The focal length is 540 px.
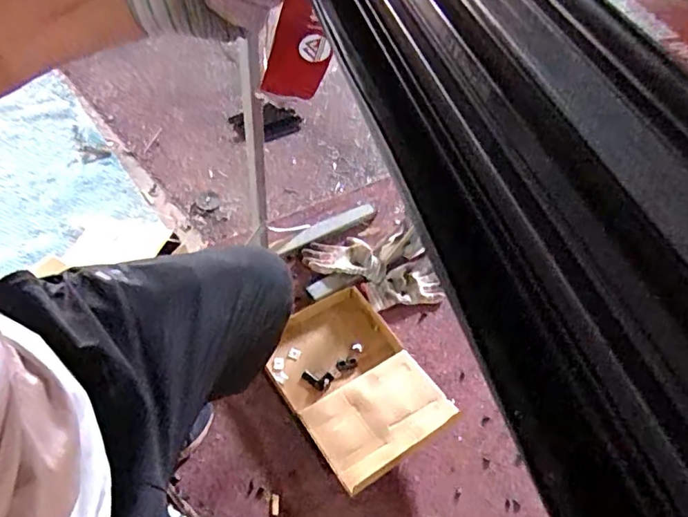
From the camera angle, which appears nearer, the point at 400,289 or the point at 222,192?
the point at 400,289

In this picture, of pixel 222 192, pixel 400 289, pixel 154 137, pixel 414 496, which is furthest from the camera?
pixel 154 137

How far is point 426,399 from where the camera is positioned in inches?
40.38

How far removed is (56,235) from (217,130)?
52.7cm

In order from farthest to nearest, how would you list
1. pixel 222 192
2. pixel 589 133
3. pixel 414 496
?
pixel 222 192
pixel 414 496
pixel 589 133

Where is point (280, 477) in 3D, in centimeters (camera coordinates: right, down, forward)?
(-11.4, 39.0, 96.9)

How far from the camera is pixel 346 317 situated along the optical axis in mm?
1172

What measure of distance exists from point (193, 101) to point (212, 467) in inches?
44.05

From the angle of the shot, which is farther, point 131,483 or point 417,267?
point 417,267

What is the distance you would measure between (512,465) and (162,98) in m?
1.413

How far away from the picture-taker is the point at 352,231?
54.06 inches

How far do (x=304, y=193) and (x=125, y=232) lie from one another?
1.497 feet

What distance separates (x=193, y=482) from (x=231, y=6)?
2.644 ft

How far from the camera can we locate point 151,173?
1.460 m

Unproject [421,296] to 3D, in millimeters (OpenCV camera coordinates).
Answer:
(174, 85, 1230)

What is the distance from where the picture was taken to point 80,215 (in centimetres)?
132.2

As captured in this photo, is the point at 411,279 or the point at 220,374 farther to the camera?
the point at 411,279

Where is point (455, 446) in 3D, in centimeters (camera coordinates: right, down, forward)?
(21.0, 35.4, 102.4)

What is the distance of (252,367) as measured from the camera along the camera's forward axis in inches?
27.26

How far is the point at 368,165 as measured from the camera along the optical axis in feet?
4.972

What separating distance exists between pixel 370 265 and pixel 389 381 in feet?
0.983

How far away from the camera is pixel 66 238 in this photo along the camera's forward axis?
4.242 ft

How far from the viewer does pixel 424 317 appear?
3.946 feet
